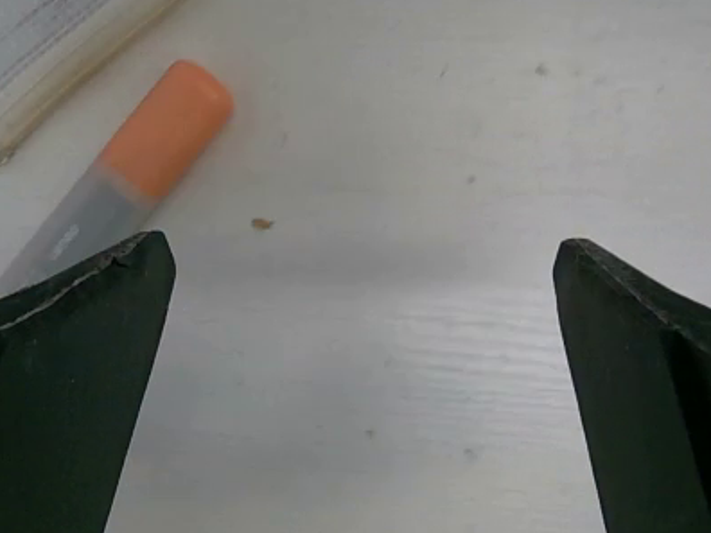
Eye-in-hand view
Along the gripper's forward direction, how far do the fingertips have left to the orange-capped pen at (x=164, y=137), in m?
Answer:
0.064 m.
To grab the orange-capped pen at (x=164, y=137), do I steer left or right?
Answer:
Left.
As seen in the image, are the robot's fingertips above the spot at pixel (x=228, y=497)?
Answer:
Yes.
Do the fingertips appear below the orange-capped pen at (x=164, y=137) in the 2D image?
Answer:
Yes.
